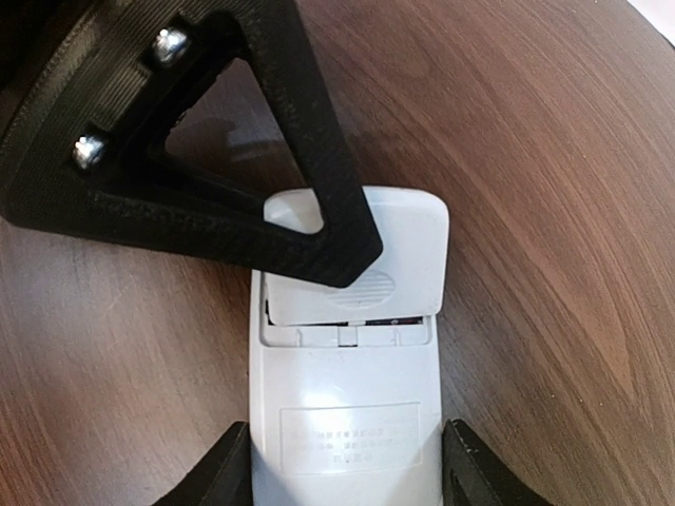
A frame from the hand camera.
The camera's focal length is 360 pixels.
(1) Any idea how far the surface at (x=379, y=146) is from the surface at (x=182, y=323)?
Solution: 98mm.
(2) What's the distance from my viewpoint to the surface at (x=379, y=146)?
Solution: 138mm.
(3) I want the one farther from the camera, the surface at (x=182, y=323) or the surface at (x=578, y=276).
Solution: The surface at (x=578, y=276).
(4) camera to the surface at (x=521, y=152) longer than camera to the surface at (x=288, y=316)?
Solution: Yes.
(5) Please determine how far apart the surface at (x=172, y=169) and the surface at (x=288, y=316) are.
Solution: 50mm.
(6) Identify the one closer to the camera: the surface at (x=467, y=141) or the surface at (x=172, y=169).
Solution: The surface at (x=172, y=169).
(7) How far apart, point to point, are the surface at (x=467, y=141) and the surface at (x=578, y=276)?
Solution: 76mm.
